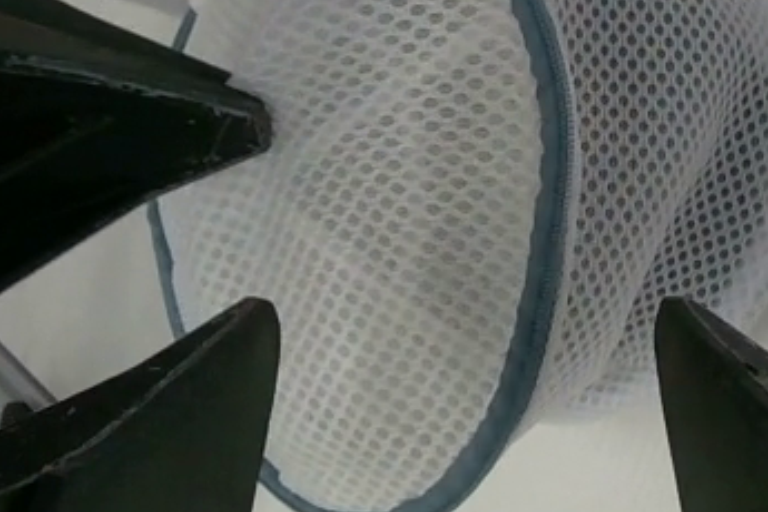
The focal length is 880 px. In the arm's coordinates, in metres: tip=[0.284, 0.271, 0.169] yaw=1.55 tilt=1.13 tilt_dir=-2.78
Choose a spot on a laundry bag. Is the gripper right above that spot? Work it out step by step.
Laundry bag: pixel (528, 83)
Going straight down, the gripper lands at: (538, 314)
Offset right in the image ≈ 0.003 m
Offset up in the image ≈ 0.043 m
Image right, in the arm's axes = (cos(yaw), sin(yaw)) = (cos(1.55), sin(1.55)) = (0.021, 1.000)
Image up, in the arm's axes = (-sin(yaw), cos(yaw)) = (-1.000, 0.021)
Move = offset right * image right + offset up * image up = 0.003 * (0.021, 1.000) + 0.043 * (-1.000, 0.021) = (-0.043, 0.004) m
Goal = tip + move = (0.284, 0.271) + (-0.043, 0.004) = (0.241, 0.275) m
Distance to move = sqrt((-0.043)^2 + 0.004^2) = 0.043 m
Lined up (within 0.02 m)? 0.043 >= 0.02, so no
